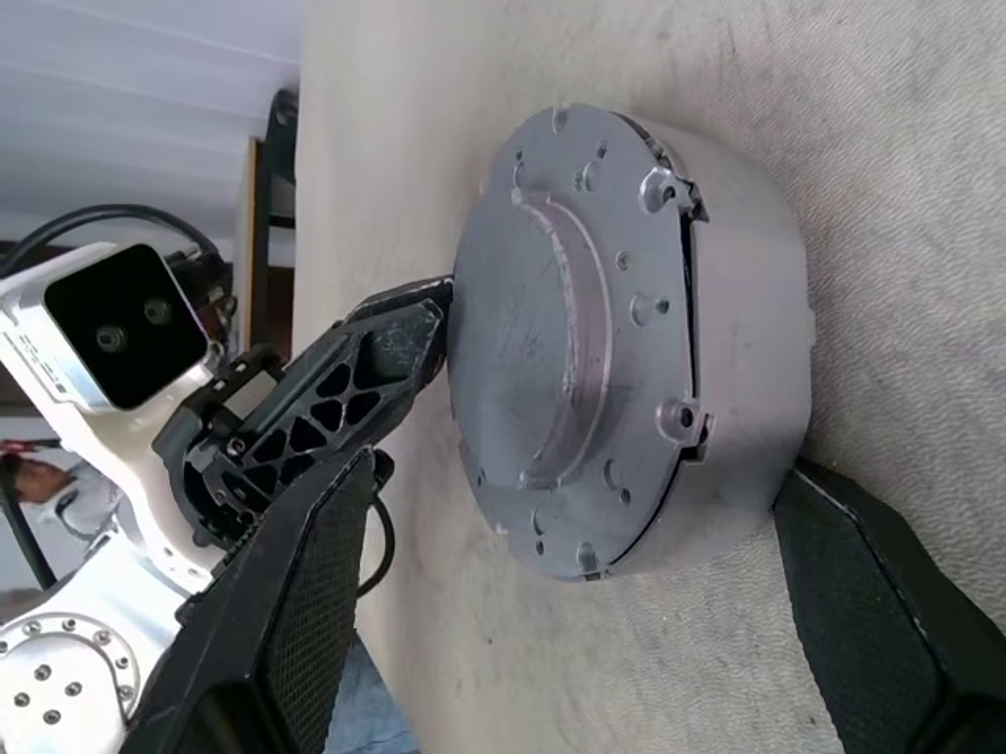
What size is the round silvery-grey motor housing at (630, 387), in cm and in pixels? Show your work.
True size ≈ 6.4 cm
Endpoints: (630, 118), (630, 569)
Size in pixels = 569 − 118 = 451 px
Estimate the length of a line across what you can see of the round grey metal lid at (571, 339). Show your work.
True size ≈ 7.6 cm
Endpoints: (565, 109), (578, 577)
Size in pixels = √((578 − 565)² + (577 − 109)²) = 468 px
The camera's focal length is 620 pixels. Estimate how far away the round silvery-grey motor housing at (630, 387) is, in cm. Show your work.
Depth = focal length × true size / size in pixels = 620 × 6.4 / 451 = 8.8 cm
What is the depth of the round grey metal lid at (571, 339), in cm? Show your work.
Depth = focal length × true size / size in pixels = 620 × 7.6 / 468 = 10.1 cm
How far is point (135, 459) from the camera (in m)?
0.169
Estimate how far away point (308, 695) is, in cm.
6.9
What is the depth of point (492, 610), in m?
0.200
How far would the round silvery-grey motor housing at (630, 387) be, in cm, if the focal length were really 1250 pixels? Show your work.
Depth = focal length × true size / size in pixels = 1250 × 6.4 / 451 = 17.7 cm
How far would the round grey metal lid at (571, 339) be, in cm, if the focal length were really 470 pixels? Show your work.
Depth = focal length × true size / size in pixels = 470 × 7.6 / 468 = 7.6 cm
